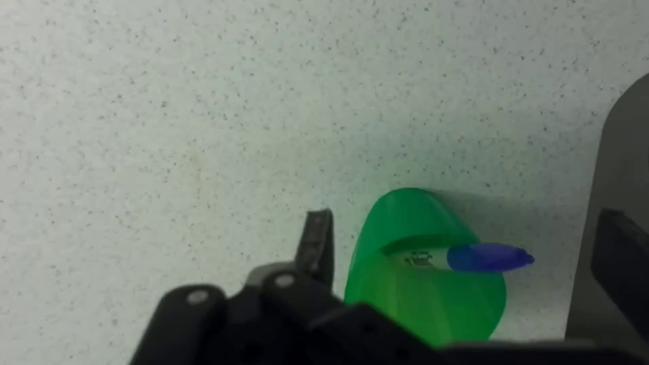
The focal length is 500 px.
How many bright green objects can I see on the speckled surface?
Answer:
Just one
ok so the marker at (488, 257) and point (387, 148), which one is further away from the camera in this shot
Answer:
The farther one is point (387, 148).
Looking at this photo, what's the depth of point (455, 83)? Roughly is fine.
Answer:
It's roughly 27 cm from the lens.
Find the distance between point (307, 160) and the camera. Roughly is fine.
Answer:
Depth: 30 cm.
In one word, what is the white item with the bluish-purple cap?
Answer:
Marker
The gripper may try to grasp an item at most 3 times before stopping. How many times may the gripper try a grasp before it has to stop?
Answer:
It may try at most 3 times.
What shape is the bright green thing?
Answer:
Rounded and hollow, like a cup
